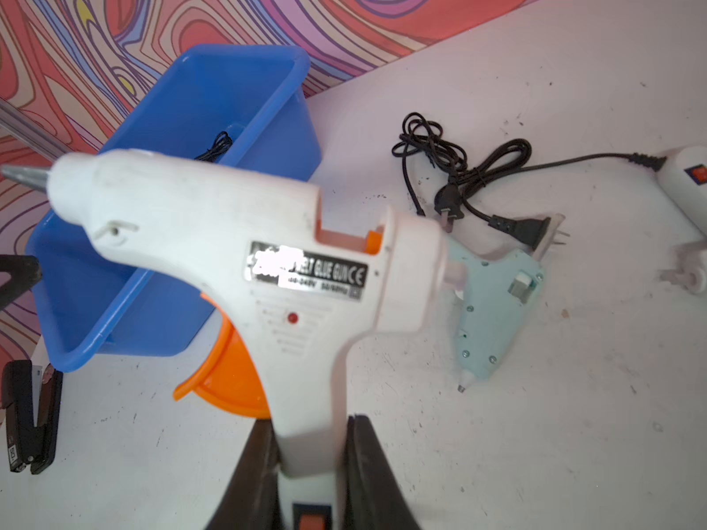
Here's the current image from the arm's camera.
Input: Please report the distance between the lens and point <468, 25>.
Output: About 464 mm.
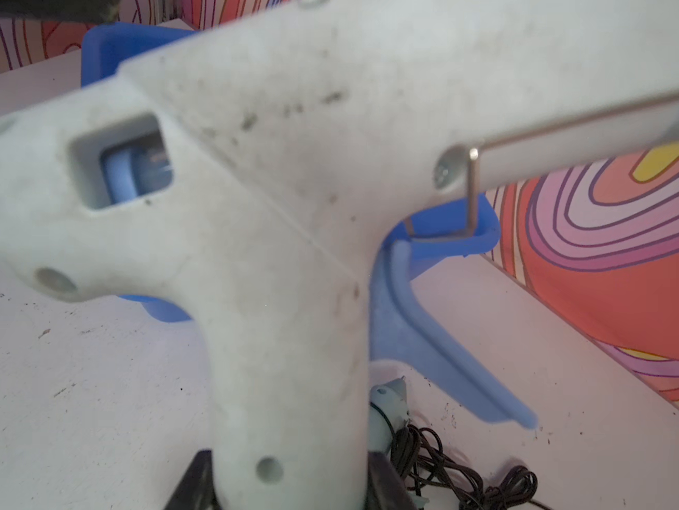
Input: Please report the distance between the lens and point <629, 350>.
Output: About 573 mm.
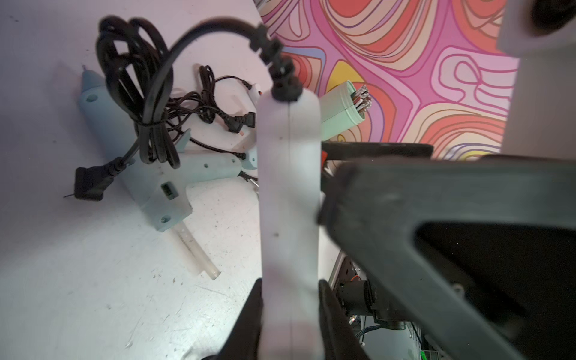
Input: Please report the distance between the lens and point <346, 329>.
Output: About 65 mm.
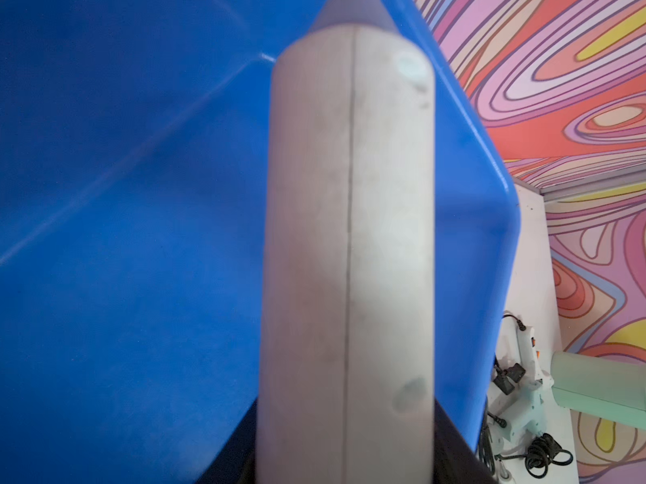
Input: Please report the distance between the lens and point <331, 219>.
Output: About 62 mm.
